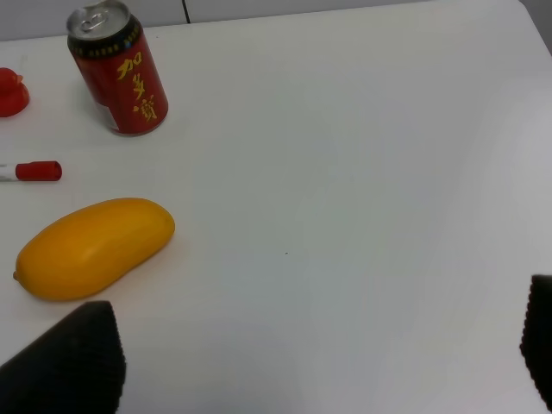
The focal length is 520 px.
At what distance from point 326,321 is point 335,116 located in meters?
0.207

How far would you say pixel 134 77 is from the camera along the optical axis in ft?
1.458

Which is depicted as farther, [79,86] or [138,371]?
[79,86]

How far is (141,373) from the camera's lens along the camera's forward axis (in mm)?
356

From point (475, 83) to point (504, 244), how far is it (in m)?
0.181

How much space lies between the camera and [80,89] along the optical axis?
1.814 feet

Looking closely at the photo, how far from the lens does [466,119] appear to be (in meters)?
0.468

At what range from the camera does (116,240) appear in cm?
37.5

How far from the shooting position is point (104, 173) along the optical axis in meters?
0.474

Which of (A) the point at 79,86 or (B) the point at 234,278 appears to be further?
(A) the point at 79,86

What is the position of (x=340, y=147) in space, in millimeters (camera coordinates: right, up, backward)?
(59, 56, -463)

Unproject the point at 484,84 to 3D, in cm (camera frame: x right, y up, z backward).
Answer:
(19.7, 11.8, -49.2)

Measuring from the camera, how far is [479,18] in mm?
553

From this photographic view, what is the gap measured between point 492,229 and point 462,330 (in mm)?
88

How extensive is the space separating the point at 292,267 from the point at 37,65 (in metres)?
0.394

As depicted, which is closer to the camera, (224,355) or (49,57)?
(224,355)

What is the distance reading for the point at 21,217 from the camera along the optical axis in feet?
1.483
